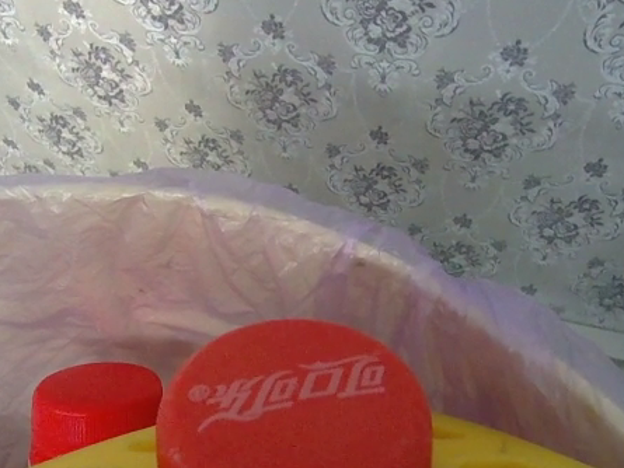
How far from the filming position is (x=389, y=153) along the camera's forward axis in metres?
0.33

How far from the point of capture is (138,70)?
0.32 metres

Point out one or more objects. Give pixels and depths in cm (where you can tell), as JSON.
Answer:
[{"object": "red-capped bottle", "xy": [293, 433], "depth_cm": 5.9}, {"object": "liner", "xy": [118, 258]}]

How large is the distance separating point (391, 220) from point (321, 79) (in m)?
0.12

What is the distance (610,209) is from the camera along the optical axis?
31.7cm

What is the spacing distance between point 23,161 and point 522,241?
388 mm

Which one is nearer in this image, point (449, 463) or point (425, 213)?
point (449, 463)

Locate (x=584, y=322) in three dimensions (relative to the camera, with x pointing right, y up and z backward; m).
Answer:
(0.203, -0.067, -0.417)

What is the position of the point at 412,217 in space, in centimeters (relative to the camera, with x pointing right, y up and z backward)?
(6.7, 1.1, -37.0)

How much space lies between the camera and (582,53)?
24.5 cm

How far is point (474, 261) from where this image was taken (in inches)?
15.41

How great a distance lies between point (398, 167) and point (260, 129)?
0.288 ft

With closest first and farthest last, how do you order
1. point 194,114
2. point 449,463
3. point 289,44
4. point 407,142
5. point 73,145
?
1. point 449,463
2. point 289,44
3. point 407,142
4. point 194,114
5. point 73,145

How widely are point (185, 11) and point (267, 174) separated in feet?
0.41

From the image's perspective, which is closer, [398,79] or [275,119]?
[398,79]

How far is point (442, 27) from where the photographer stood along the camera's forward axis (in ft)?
0.82

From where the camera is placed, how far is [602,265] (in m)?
0.36

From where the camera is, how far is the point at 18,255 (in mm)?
122
